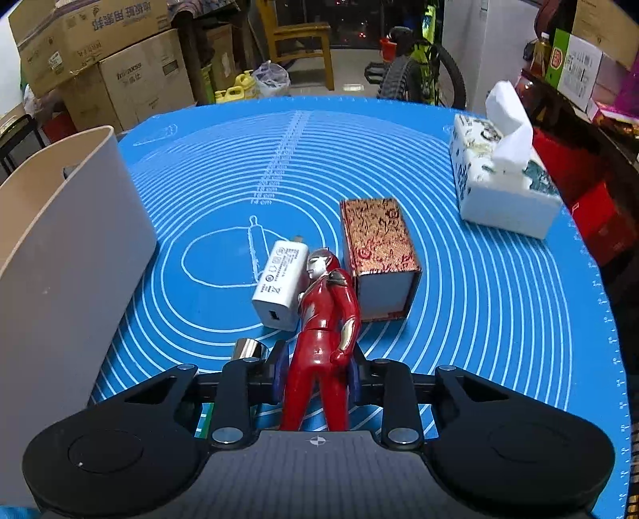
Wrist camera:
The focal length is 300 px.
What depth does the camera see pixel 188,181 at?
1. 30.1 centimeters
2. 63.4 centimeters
1. 30.1 centimeters
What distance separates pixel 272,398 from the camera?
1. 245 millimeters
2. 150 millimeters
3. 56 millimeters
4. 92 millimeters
4. 92 millimeters
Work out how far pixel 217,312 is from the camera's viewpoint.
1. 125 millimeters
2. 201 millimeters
2. 201 millimeters
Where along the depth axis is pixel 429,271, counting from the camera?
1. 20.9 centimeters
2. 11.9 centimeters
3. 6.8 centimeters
1. 20.9 centimeters
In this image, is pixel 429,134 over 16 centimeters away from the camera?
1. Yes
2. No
1. Yes
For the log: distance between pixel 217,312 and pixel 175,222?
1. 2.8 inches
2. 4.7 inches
2. 4.7 inches
